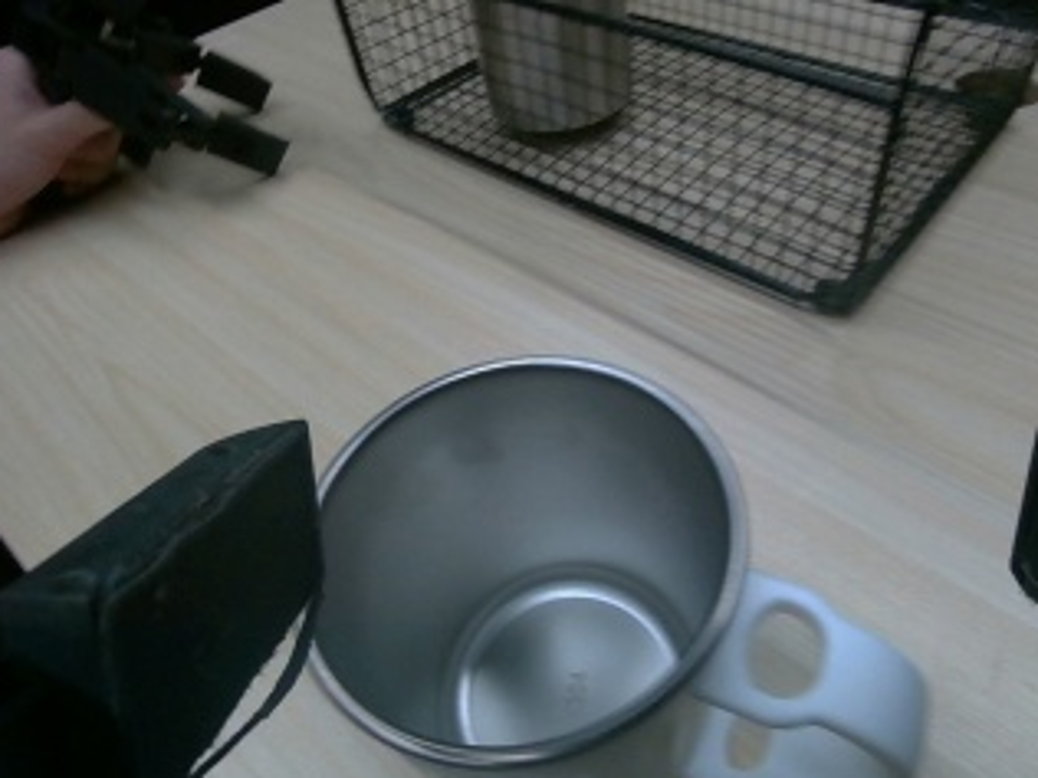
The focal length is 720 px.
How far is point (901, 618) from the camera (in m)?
0.222
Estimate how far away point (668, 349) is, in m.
0.304
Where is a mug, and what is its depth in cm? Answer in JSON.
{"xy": [533, 543], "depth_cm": 22.2}
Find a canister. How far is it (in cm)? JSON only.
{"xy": [553, 54], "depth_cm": 37.0}
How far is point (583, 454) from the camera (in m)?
0.199
